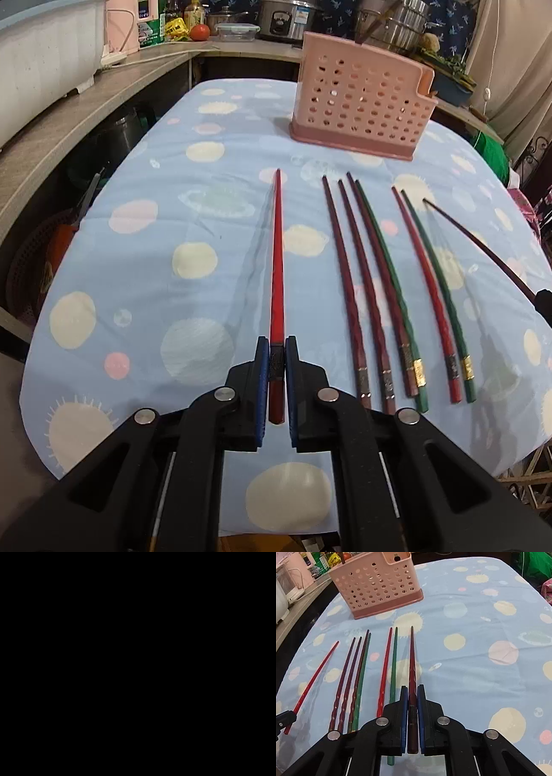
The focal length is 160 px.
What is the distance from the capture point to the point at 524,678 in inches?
6.75

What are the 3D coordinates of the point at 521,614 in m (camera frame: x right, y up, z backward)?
(0.206, 0.091, -0.235)

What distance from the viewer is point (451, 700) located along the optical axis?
19.0 centimetres

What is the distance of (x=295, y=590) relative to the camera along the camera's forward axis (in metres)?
0.552

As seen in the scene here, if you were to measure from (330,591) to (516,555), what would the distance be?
43.81 inches

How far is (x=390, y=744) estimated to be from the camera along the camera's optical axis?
0.215ft

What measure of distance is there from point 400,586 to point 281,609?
48.2 cm

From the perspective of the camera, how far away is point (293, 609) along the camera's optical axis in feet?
1.534

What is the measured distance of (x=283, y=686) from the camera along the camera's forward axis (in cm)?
30.2

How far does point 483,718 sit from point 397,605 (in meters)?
0.294

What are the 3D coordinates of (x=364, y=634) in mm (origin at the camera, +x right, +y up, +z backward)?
(-106, 62, -319)

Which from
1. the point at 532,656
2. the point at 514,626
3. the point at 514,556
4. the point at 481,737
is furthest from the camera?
the point at 514,556

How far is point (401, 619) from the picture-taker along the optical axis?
0.312 meters

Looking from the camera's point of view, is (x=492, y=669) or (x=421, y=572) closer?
(x=492, y=669)

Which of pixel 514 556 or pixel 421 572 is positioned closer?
pixel 421 572

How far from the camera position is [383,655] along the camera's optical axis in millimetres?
268

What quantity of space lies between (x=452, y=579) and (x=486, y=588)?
0.105m

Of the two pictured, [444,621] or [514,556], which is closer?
[444,621]

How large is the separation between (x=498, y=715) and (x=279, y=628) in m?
0.651

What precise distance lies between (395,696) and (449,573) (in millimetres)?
379

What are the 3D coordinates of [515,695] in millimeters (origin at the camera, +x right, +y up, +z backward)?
(127, -42, -165)

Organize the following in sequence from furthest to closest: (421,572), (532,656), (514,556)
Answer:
(514,556) → (421,572) → (532,656)

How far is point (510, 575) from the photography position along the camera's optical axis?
328 millimetres
